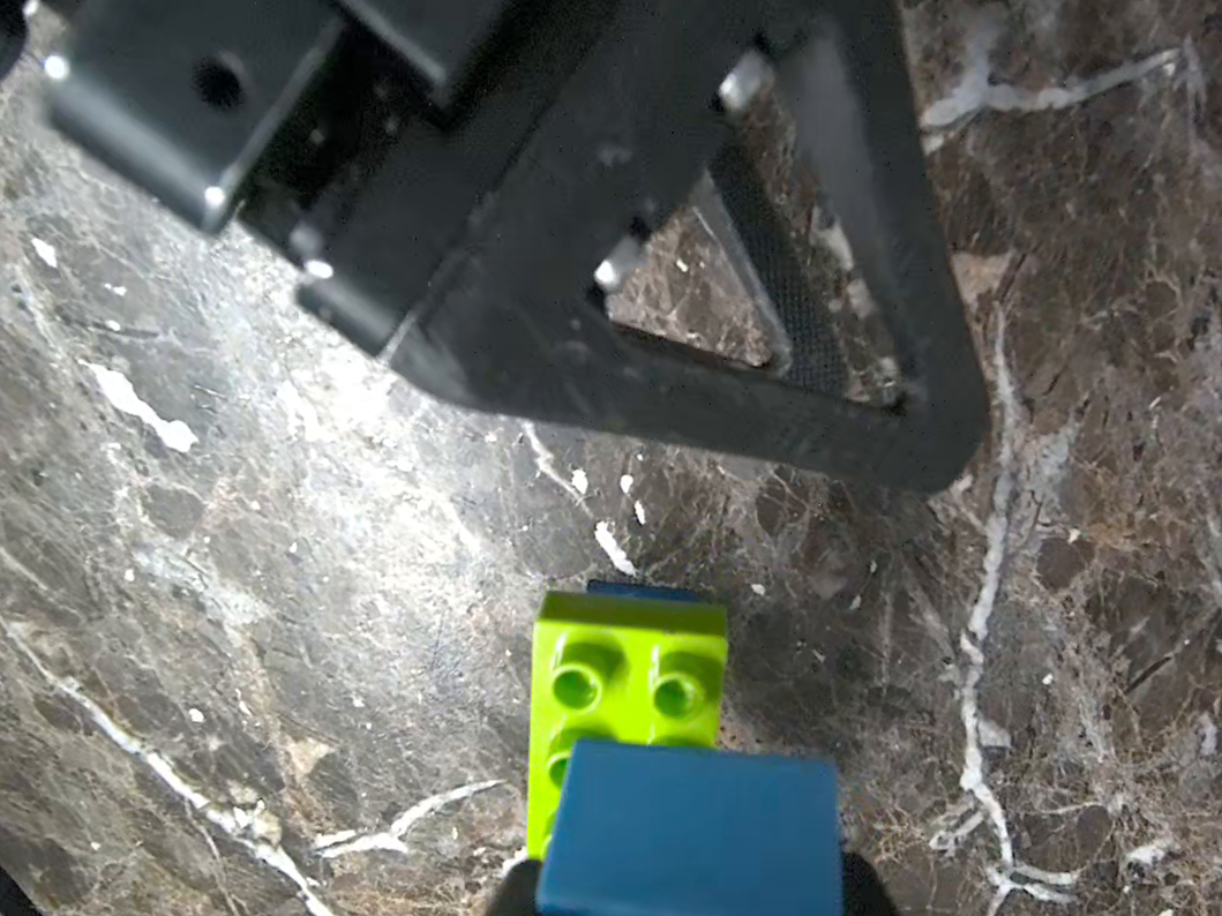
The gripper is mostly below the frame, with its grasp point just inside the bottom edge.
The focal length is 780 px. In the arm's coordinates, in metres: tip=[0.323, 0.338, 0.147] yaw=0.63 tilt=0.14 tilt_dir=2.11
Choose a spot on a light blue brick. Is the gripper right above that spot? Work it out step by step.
Light blue brick: at (690, 878)
Going straight down, the gripper lands at: (681, 896)
Error right in the picture ≈ 0.000 m
Error up in the picture ≈ 0.014 m
Picture right, in the arm's axes = (cos(yaw), sin(yaw)) = (cos(0.63), sin(0.63)) = (0.808, 0.589)
Picture up, in the arm's axes = (-sin(yaw), cos(yaw)) = (-0.589, 0.808)
Move = error right · picture right + error up · picture up = 0.000 · (0.808, 0.589) + 0.014 · (-0.589, 0.808) = (-0.008, 0.011) m
Target = tip + move = (0.323, 0.338) + (-0.008, 0.011) = (0.315, 0.349) m
Distance to move = √((-0.008)² + 0.011²) = 0.014 m
Lined up (within 0.02 m)? 0.014 < 0.02, so yes
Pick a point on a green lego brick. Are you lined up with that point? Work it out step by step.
Green lego brick: at (629, 657)
Going straight down, the gripper lands at: (681, 896)
Error right in the picture ≈ -0.009 m
Error up in the picture ≈ 0.010 m
Picture right, in the arm's axes = (cos(yaw), sin(yaw)) = (cos(0.63), sin(0.63)) = (0.808, 0.589)
Picture up, in the arm's axes = (-sin(yaw), cos(yaw)) = (-0.589, 0.808)
Move = error right · picture right + error up · picture up = -0.009 · (0.808, 0.589) + 0.010 · (-0.589, 0.808) = (-0.013, 0.003) m
Target = tip + move = (0.323, 0.338) + (-0.013, 0.003) = (0.310, 0.341) m
Distance to move = √((-0.013)² + 0.003²) = 0.013 m
Lined up (within 0.02 m)? 0.013 < 0.02, so yes
